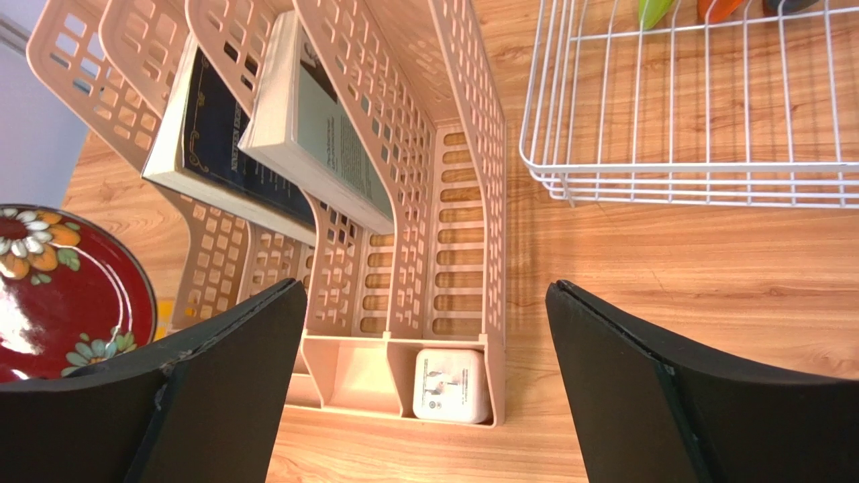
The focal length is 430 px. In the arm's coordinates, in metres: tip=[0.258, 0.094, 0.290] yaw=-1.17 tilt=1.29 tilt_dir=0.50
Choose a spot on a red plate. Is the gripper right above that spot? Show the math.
Red plate: pixel (61, 292)
Going straight down, the gripper lands at: (520, 369)
Offset right in the image ≈ -0.317 m
Offset up in the image ≈ 0.045 m
Image right, in the arm's axes = (cos(yaw), sin(yaw)) = (cos(-1.17), sin(-1.17)) = (0.390, -0.921)
Image up, in the arm's axes = (-sin(yaw), cos(yaw)) = (0.921, 0.390)
Move = offset right * image right + offset up * image up = -0.317 * (0.390, -0.921) + 0.045 * (0.921, 0.390) = (-0.082, 0.310) m
Goal = tip + move = (0.258, 0.094) + (-0.082, 0.310) = (0.176, 0.404) m
Distance to move = sqrt((-0.082)^2 + 0.310^2) = 0.321 m
Lined up (within 0.02 m)? 0.321 >= 0.02, so no
